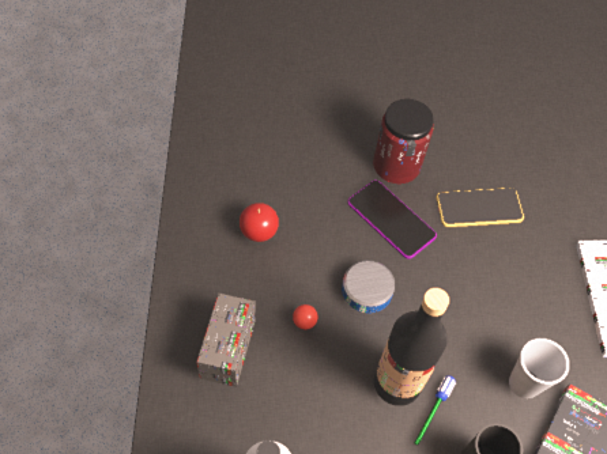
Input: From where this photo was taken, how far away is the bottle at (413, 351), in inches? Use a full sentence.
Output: The depth of the bottle at (413, 351) is 39.0in.
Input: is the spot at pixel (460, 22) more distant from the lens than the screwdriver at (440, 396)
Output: yes
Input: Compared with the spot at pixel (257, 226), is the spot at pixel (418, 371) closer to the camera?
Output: yes
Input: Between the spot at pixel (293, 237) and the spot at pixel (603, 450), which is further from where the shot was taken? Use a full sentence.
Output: As for the spot at pixel (603, 450) and the spot at pixel (293, 237), the farther away is the spot at pixel (293, 237).
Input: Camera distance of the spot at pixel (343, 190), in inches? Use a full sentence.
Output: In this image, the depth of the spot at pixel (343, 190) is roughly 53.7in.
